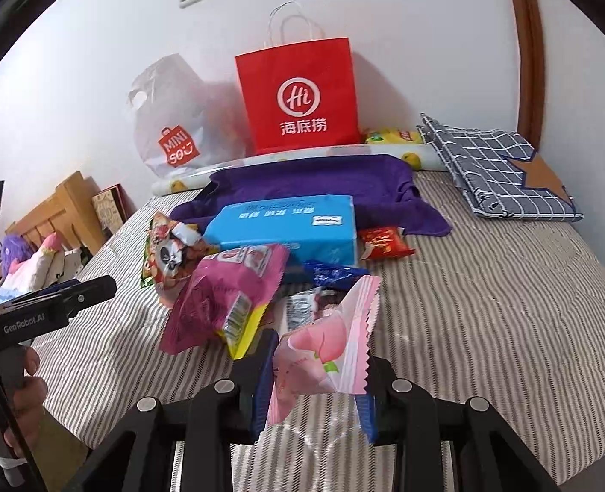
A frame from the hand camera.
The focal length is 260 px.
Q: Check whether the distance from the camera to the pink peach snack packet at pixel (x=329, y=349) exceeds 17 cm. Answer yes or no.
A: No
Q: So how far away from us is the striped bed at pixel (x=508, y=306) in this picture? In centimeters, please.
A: The depth is 18.8 cm.
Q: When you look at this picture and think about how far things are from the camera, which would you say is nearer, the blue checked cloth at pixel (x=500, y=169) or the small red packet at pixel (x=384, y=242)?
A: Closer: the small red packet
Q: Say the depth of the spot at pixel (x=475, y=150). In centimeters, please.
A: I'd estimate 41.6 cm.
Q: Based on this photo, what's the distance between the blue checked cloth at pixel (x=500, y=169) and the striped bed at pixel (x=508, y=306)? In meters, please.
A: Roughly 0.317 m.
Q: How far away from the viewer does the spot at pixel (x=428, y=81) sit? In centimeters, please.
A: The depth is 47.8 cm.
